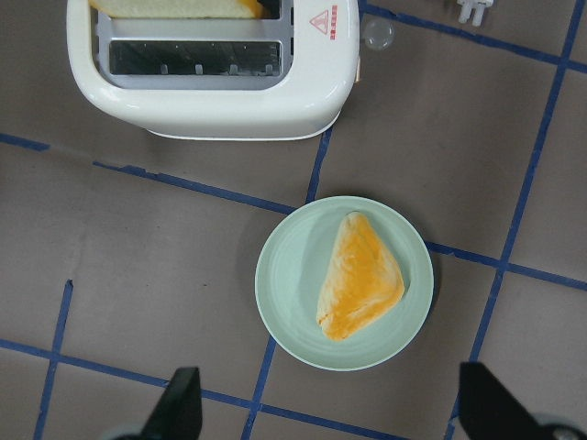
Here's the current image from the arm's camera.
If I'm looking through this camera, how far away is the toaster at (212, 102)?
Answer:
12.6 inches
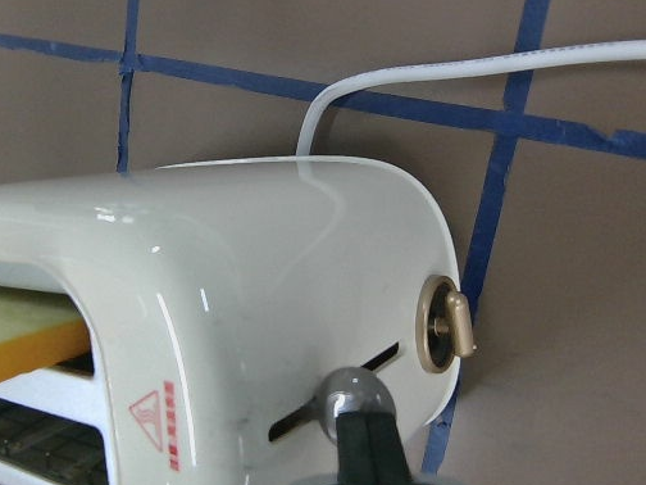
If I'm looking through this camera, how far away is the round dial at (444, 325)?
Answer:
9.3 inches
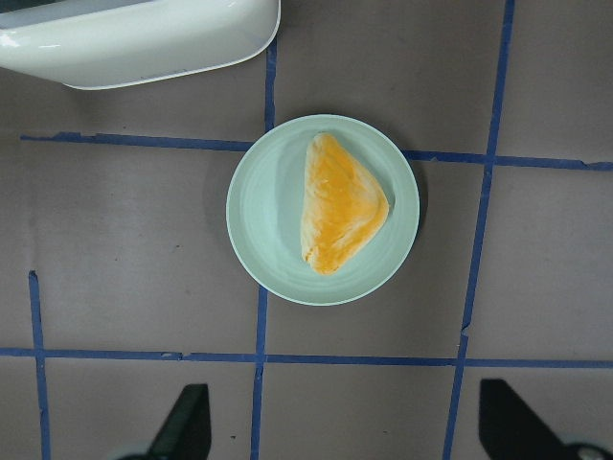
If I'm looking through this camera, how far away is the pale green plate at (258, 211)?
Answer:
18.3 inches
